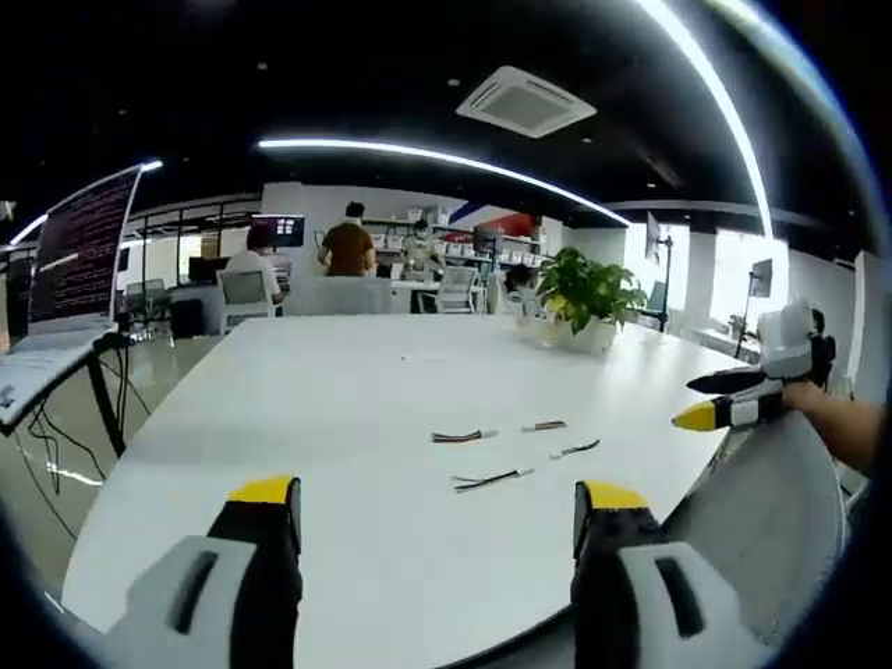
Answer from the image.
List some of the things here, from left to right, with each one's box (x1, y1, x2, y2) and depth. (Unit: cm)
black computer monitor: [188, 256, 229, 284], 385.4 cm
gray office chair: [217, 270, 275, 334], 198.1 cm
black computer monitor: [252, 215, 305, 248], 290.2 cm
gray office chair: [435, 266, 478, 314], 321.2 cm
black computer monitor: [472, 226, 503, 256], 479.9 cm
green potted plant: [538, 248, 647, 353], 79.3 cm

